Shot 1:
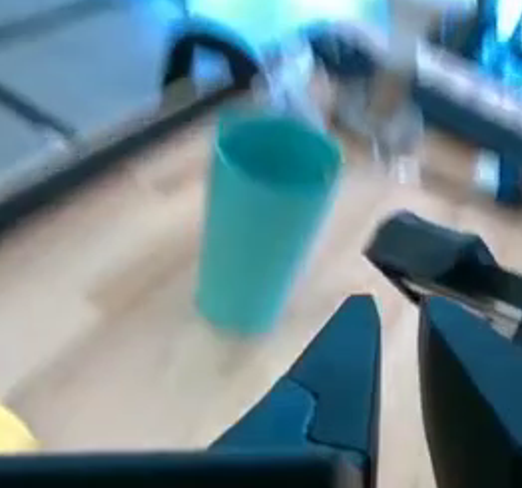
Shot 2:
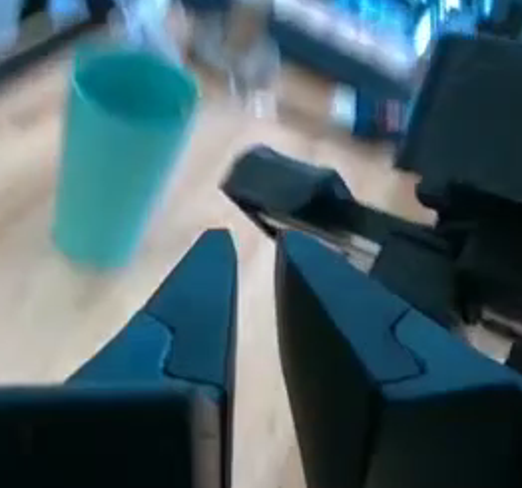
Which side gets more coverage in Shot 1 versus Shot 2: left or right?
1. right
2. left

2

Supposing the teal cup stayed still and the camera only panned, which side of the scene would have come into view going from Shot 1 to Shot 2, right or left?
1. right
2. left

1

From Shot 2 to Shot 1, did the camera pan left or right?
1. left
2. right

1

